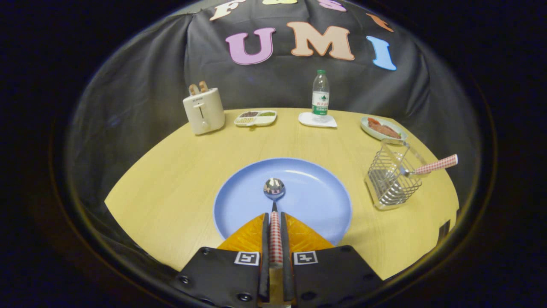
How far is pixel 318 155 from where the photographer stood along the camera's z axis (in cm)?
32.9

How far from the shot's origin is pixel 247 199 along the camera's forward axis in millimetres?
222

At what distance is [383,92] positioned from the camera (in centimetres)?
55.0

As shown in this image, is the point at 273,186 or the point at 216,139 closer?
the point at 273,186

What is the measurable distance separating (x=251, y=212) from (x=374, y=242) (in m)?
0.206

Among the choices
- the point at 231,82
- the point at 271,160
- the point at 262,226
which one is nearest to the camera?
the point at 262,226

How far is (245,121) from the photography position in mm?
502

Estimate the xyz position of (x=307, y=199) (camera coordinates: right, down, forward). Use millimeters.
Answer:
(52, 76, 219)

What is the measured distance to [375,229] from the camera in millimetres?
154

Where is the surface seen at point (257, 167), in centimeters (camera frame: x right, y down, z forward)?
(-3.5, 1.7, 26.5)

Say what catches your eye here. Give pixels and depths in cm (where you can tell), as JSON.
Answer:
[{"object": "white toaster", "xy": [204, 110], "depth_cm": 41.2}, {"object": "small white dish", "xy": [305, 121], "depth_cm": 50.5}, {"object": "blue plate", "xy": [316, 192], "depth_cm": 22.8}, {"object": "yellow desk", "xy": [171, 179], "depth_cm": 27.7}, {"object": "spoon", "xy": [274, 196], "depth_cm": 21.9}, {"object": "wire cutlery holder", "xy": [391, 179]}]

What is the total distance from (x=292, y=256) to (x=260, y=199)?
16.2 cm

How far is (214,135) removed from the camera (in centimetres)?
46.4

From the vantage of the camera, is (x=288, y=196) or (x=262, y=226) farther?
(x=288, y=196)

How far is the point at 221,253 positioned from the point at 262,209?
145 mm

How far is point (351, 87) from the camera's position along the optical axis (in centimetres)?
59.8

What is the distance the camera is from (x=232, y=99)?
2.506ft

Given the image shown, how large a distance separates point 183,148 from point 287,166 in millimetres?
376
